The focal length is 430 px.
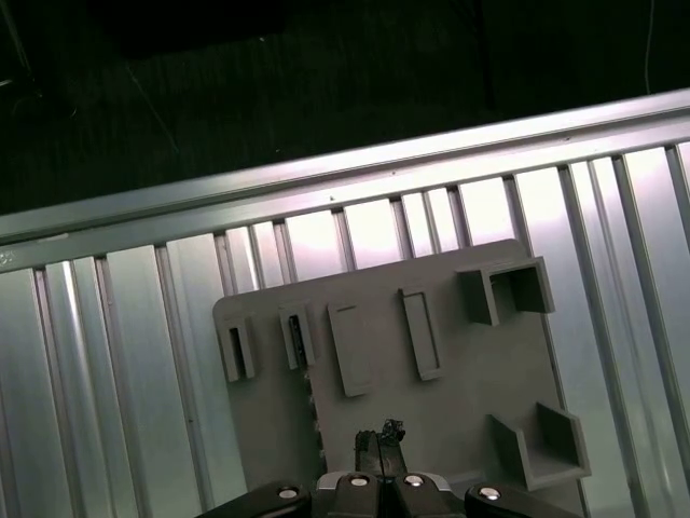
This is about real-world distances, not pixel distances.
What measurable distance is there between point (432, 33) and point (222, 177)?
102.5 cm

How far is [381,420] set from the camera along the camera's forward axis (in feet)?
0.890

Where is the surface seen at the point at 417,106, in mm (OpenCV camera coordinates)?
(184, -397, 1076)

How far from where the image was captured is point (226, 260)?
28.1 centimetres

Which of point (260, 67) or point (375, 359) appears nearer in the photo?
point (375, 359)

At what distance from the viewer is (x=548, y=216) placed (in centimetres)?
28.8

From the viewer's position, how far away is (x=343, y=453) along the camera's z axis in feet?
0.883

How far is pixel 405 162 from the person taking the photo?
0.287 m

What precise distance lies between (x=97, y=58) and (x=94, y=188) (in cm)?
32.7

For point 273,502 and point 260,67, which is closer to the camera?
point 273,502

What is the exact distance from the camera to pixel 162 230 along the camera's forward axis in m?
0.277

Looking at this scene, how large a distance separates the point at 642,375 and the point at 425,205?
18.6cm

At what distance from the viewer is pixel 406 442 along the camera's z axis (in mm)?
270

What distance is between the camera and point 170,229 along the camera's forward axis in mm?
278

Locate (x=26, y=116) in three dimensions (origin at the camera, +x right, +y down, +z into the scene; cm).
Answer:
(-78.8, -36.4, 104.3)

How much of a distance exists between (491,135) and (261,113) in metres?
0.879

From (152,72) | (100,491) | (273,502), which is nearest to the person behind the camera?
(273,502)

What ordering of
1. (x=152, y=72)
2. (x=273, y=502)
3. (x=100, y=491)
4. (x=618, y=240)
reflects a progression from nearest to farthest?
1. (x=273, y=502)
2. (x=100, y=491)
3. (x=618, y=240)
4. (x=152, y=72)

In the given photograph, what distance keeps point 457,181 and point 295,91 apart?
89.2 centimetres

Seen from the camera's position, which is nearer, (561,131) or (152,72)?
(561,131)

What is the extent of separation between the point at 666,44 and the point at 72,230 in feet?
4.736

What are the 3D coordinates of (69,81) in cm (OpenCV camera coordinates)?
(-68.6, -45.2, 104.9)

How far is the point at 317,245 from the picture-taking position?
0.922ft
